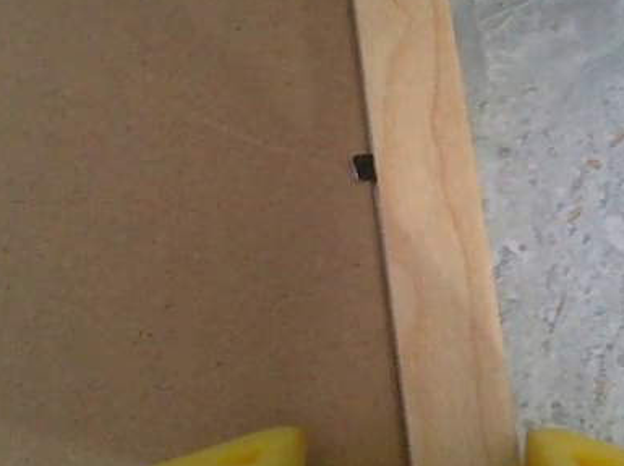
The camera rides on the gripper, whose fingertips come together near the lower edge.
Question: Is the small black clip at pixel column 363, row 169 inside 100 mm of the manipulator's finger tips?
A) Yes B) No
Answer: A

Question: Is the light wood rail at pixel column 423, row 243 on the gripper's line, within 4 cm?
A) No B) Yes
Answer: B

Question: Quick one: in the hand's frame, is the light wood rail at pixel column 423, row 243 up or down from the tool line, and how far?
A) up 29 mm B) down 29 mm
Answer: A

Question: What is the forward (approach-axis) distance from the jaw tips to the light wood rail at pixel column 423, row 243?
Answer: 14 mm

